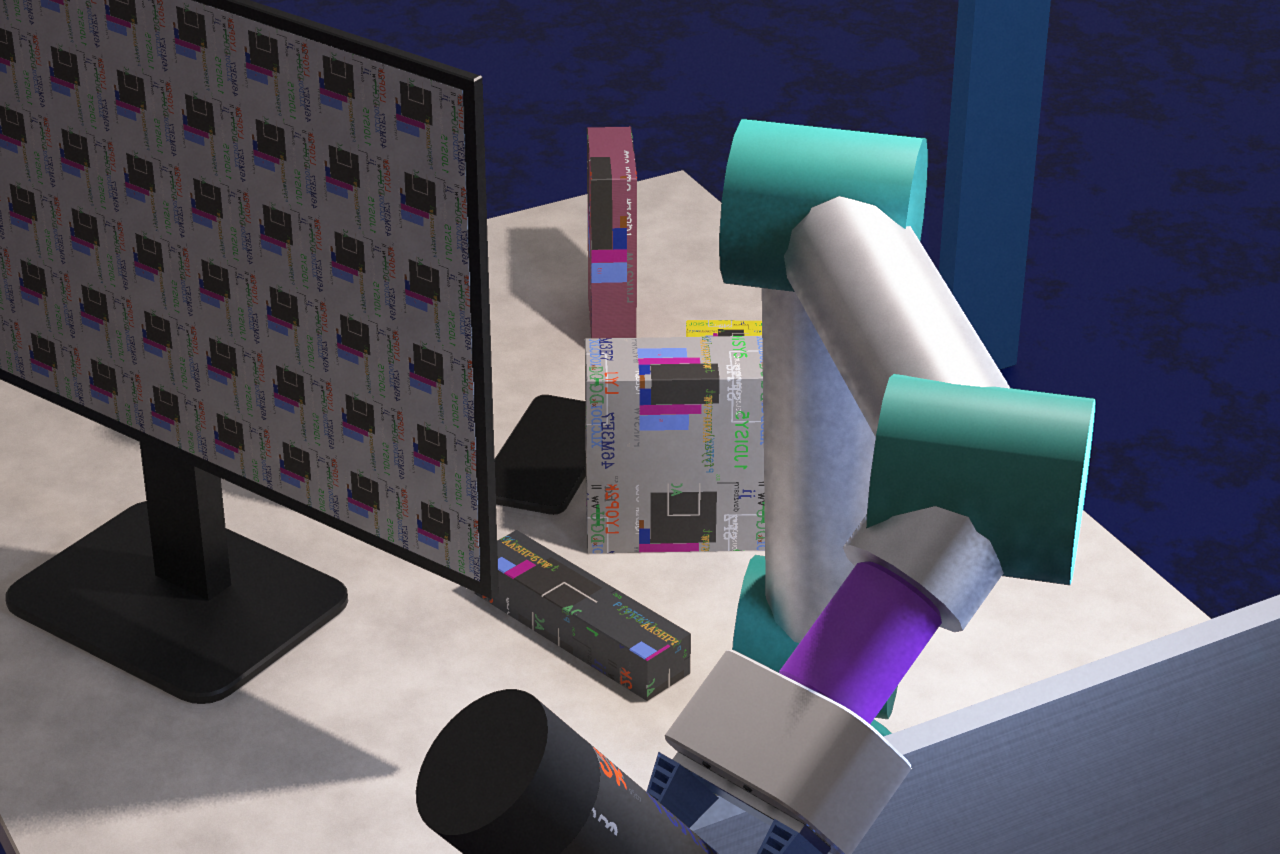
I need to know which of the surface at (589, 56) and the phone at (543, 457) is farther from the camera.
surface at (589, 56)

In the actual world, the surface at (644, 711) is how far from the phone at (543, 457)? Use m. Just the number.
0.32

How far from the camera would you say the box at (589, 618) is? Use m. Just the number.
1.94

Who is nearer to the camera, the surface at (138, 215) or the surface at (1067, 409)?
surface at (1067, 409)

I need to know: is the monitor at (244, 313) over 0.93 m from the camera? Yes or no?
Yes.

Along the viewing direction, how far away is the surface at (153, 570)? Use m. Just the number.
2.04

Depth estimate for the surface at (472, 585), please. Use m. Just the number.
1.80

